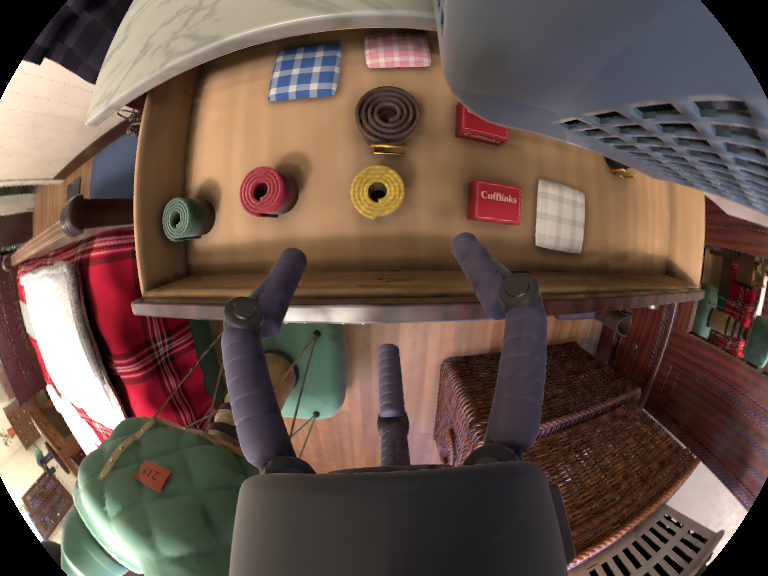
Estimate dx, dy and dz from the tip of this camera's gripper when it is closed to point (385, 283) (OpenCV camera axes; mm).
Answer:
(2, -9, 130)

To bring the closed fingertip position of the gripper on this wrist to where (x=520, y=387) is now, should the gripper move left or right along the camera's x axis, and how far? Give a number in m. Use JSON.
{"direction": "right", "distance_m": 0.034}

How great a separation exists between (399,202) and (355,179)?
5.1cm

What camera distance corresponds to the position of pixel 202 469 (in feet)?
0.769

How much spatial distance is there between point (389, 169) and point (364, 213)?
0.053 meters

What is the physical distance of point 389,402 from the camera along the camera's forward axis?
0.127 metres

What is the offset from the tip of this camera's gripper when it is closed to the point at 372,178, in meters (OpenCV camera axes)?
(-0.011, -0.117, 0.119)

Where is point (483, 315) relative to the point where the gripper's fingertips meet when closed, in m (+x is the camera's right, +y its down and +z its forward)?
(0.091, 0.020, 0.091)

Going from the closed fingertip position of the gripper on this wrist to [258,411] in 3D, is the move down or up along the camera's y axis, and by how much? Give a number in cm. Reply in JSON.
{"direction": "down", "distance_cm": 2.6}

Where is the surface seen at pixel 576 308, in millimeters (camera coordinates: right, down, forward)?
(206, 22, 223)

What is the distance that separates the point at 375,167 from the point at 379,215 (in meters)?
0.051

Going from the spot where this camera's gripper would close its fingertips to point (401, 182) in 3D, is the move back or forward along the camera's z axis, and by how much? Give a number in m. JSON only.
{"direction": "forward", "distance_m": 0.120}

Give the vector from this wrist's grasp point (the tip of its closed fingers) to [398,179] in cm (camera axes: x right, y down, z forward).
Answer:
(1.6, -11.6, 11.9)

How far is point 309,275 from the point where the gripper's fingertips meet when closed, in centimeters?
20.0

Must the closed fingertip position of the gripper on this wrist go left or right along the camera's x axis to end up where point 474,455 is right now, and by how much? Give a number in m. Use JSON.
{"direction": "right", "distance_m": 0.021}

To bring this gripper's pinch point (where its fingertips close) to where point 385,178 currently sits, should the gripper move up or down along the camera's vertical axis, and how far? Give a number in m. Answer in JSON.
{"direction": "up", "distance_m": 0.117}

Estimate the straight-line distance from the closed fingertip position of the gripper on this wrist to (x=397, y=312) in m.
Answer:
0.091

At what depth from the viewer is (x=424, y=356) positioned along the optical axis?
3.421ft

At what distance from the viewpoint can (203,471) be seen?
0.232 m

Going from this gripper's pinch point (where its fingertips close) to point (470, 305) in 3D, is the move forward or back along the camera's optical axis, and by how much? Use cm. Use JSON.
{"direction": "forward", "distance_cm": 8.9}
